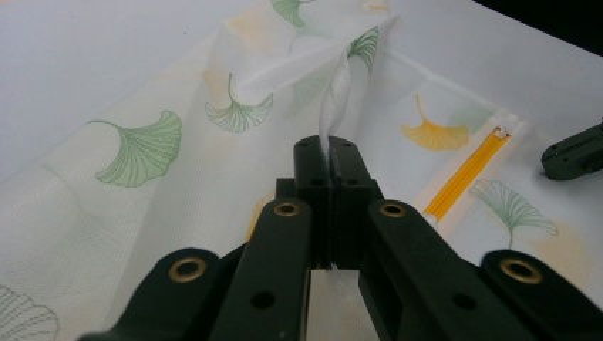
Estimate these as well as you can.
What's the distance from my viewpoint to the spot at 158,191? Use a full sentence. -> The depth of the spot at 158,191 is 17.7 centimeters.
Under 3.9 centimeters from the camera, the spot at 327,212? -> No
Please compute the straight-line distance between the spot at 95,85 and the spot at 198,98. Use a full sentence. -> The direct distance between the spot at 95,85 and the spot at 198,98 works out to 7.6 centimeters.
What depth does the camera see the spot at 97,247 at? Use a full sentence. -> The spot at 97,247 sits 15.3 centimeters from the camera.
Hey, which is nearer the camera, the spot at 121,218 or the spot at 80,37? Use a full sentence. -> Out of the spot at 121,218 and the spot at 80,37, closest to the camera is the spot at 121,218.
